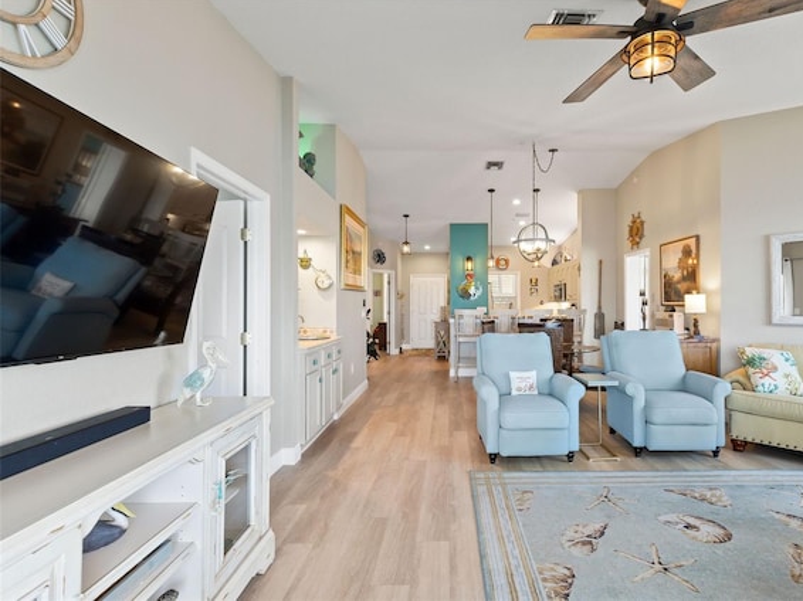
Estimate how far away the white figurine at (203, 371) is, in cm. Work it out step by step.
Opposite edges: (209, 340), (180, 406)
True size ≈ 32.6 cm
Size in the image = √((209 - 180)² + (406 - 340)²) = 72 px
Focal length ≈ 420 px
Depth = focal length × true size / size in the image = 420 × 32.6 / 72 = 190.2 cm
